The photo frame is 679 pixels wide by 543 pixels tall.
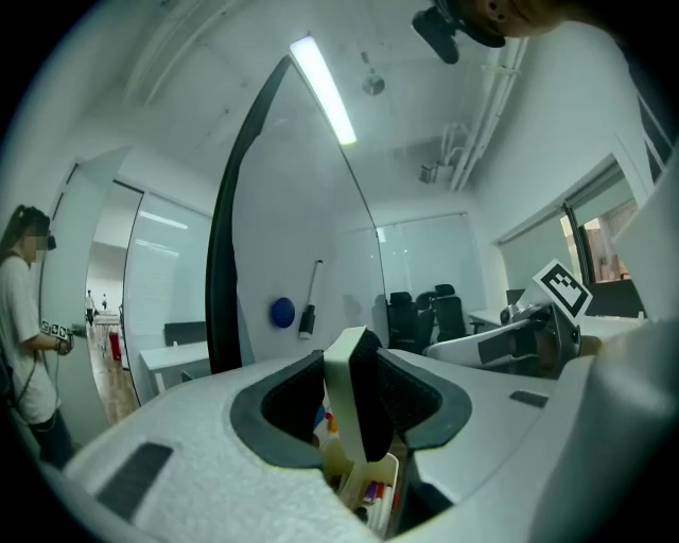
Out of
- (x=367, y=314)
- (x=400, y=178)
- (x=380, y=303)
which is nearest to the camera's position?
(x=367, y=314)

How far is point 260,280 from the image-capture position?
12.9 centimetres

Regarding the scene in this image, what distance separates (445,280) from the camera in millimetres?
2271

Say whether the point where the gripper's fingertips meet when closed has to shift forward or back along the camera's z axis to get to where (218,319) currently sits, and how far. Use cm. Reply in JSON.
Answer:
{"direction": "back", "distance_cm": 2.2}

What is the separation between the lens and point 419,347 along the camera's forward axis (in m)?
1.221

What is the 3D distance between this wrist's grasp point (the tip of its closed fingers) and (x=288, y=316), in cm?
7.5

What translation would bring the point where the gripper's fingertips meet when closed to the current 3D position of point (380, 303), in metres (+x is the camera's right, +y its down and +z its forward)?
(0.196, 0.133, 0.790)

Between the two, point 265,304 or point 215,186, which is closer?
point 265,304

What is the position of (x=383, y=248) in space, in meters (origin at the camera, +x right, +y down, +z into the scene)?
(0.656, -0.388, 2.660)

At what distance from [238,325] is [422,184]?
3307 mm

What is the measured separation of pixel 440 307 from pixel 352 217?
2236mm

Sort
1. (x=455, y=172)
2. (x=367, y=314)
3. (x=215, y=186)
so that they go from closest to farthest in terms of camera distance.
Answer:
(x=367, y=314), (x=215, y=186), (x=455, y=172)

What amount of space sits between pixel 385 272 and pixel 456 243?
4.152 ft

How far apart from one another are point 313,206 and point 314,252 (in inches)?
3.07

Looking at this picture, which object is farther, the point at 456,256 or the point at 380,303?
the point at 456,256

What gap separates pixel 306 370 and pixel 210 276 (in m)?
0.087

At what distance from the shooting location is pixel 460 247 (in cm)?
223.9

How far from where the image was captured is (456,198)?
2.329m

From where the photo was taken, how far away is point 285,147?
0.176 metres

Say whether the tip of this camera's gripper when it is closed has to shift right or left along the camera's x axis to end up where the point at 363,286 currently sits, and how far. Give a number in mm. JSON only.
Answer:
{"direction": "right", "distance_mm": 54}

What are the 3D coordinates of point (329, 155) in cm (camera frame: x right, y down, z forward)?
(-4.0, -30.3, 36.4)

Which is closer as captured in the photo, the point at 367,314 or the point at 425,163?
the point at 367,314

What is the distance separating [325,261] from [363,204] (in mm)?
666

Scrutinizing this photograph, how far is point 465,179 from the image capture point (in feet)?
6.638

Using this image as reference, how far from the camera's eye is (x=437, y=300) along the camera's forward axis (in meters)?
2.183

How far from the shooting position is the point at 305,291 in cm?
19.5

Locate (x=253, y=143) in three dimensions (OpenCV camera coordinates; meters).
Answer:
(-0.088, -0.124, 0.118)
